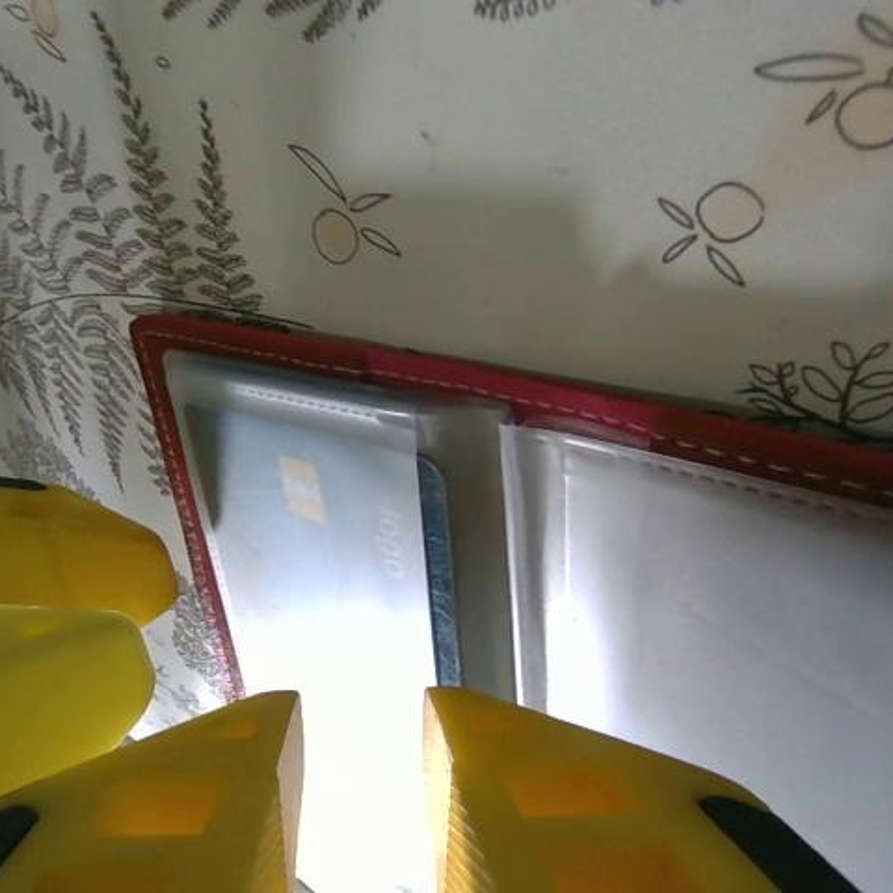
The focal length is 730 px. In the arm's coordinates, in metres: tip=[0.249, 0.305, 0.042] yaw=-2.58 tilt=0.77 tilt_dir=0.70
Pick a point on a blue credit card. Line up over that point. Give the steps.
Blue credit card: pixel (322, 540)
Where the gripper would land: (470, 626)
Offset right in the image ~ -0.029 m
Offset up in the image ~ 0.003 m
Image right, in the arm's axes = (cos(yaw), sin(yaw)) = (cos(-2.58), sin(-2.58)) = (-0.846, -0.533)
Image up, in the arm's axes = (-sin(yaw), cos(yaw)) = (0.533, -0.846)
Move = offset right * image right + offset up * image up = -0.029 * (-0.846, -0.533) + 0.003 * (0.533, -0.846) = (0.026, 0.013) m
Goal = tip + move = (0.249, 0.305) + (0.026, 0.013) = (0.275, 0.318) m
Length of the move = sqrt(0.026**2 + 0.013**2) = 0.029 m
Lined up before the move (within 0.02 m)? 0.029 >= 0.02, so no
